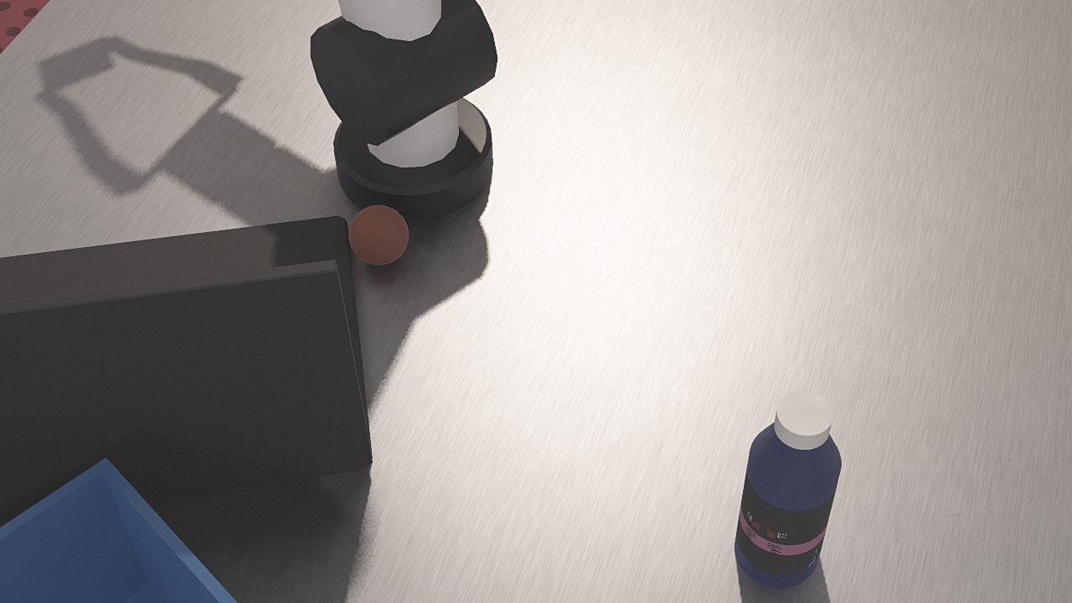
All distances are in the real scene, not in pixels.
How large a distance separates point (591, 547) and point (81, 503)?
301 millimetres

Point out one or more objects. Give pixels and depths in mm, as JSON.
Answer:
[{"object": "laptop", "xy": [182, 363], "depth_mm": 802}, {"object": "bottle", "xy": [788, 492], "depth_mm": 794}]

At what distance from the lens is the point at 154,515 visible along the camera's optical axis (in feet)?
2.51

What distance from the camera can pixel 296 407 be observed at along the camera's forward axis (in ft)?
2.81

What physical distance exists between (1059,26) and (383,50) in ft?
1.95

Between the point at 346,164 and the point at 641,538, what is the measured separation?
1.193ft

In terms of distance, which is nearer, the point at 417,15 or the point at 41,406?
the point at 41,406

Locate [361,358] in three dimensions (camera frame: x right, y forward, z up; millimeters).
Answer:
(-117, 976, -38)

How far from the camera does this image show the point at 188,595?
79.0 centimetres

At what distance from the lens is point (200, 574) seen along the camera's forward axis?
742 millimetres

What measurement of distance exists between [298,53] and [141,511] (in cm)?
54.0

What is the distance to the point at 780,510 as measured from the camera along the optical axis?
807 millimetres

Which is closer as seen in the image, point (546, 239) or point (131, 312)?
point (131, 312)

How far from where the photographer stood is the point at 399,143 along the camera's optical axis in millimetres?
1044

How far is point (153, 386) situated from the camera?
32.09 inches

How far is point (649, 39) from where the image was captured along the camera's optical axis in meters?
1.21

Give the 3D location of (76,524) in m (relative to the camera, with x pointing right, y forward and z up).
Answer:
(-0.252, 0.795, -0.122)

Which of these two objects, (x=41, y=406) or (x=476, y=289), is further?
(x=476, y=289)
